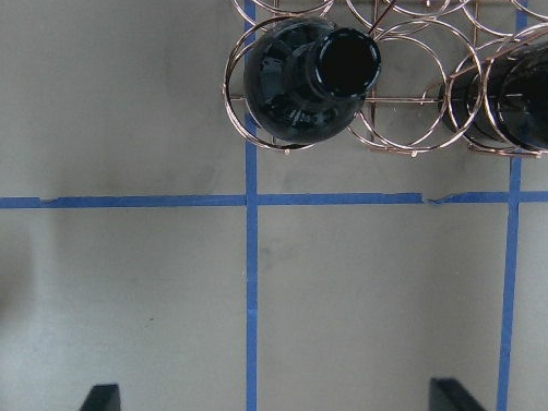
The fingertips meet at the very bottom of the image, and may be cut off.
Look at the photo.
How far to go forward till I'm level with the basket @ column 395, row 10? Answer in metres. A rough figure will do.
0.29 m ahead.

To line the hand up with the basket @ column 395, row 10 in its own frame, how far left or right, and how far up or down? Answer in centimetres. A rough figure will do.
Shift 13 cm right and 20 cm up.

